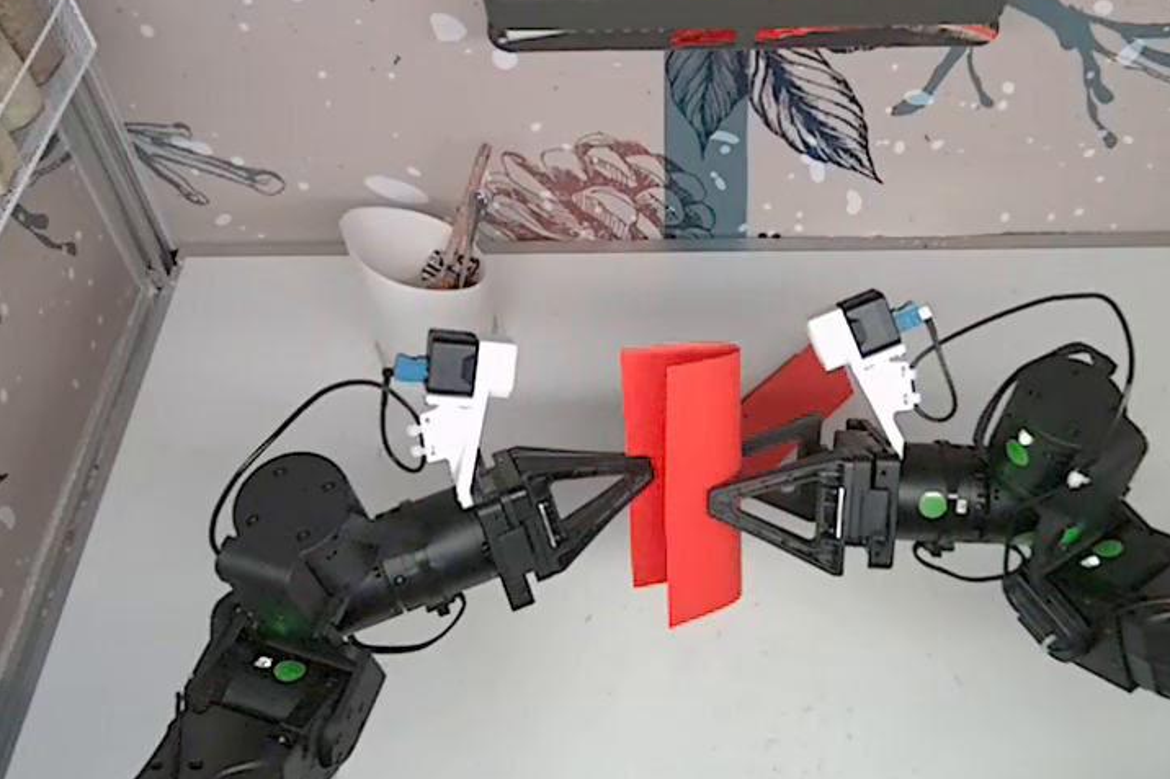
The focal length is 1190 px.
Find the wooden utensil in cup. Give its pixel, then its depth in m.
(446, 268), 1.111 m
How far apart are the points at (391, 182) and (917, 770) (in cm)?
75.4
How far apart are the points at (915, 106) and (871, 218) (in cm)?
12.8
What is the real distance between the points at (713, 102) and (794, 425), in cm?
53.2
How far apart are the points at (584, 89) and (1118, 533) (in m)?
0.69
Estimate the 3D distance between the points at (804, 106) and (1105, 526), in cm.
63.8
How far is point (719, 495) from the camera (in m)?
0.64
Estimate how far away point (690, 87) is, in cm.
116.0
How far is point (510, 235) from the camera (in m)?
1.27
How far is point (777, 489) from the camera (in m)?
0.64
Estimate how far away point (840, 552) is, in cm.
62.8
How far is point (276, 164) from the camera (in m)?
1.21
